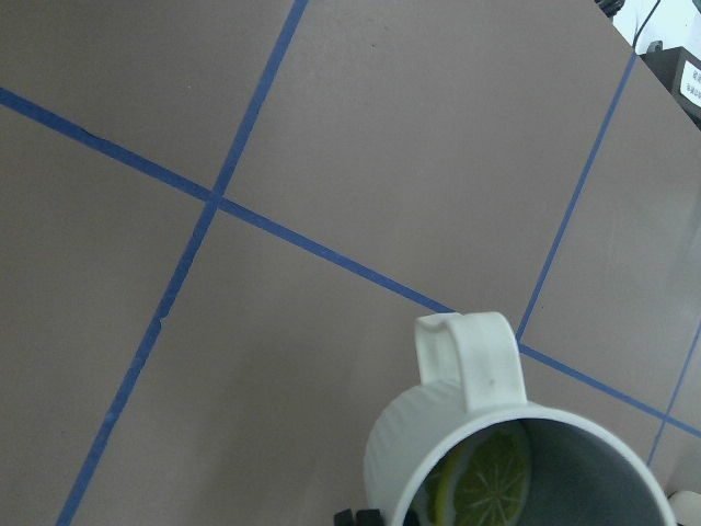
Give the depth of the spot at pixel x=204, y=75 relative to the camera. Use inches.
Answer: Looking through the camera, the spot at pixel x=204, y=75 is about 15.2 inches away.
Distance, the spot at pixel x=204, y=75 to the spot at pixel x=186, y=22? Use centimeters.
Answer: The spot at pixel x=204, y=75 and the spot at pixel x=186, y=22 are 3.8 centimeters apart.
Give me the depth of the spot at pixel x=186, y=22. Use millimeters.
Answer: The distance between the lens and the spot at pixel x=186, y=22 is 375 millimeters.
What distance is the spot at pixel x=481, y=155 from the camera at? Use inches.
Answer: The z-distance from the camera to the spot at pixel x=481, y=155 is 21.1 inches.
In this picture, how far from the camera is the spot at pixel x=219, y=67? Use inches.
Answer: The spot at pixel x=219, y=67 sits 15.4 inches from the camera.
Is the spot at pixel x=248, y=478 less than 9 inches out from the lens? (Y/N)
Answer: N
